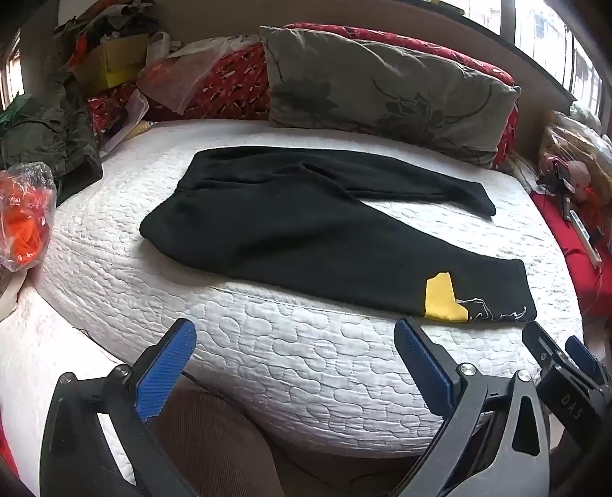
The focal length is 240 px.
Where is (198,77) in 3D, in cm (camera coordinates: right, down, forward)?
(-26.5, -45.7, 45.1)

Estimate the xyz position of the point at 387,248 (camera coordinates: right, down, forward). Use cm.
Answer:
(9.4, -0.2, 23.9)

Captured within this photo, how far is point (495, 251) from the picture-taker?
0.265 metres

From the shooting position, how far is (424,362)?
7.6 cm

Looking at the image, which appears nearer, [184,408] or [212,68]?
[184,408]

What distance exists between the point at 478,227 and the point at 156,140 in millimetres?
728

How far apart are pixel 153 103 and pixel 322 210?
2.070ft

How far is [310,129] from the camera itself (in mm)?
475

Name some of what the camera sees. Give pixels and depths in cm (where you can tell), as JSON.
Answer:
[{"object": "grey floral pillow", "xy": [386, 91], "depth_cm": 33.8}, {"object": "white quilted mattress", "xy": [267, 352], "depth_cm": 18.5}, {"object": "dark green jacket", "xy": [46, 129]}, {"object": "brown cushion", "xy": [214, 440]}]

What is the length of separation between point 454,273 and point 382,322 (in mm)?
106

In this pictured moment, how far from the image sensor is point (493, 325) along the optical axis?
0.189 metres

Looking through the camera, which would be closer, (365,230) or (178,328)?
(178,328)

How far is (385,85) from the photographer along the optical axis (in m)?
0.330

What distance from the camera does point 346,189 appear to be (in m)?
0.296

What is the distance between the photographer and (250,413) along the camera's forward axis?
16.9 cm

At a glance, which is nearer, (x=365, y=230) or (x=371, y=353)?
(x=371, y=353)

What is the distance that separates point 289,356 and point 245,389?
0.050 metres

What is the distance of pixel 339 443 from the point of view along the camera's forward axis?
0.150 meters
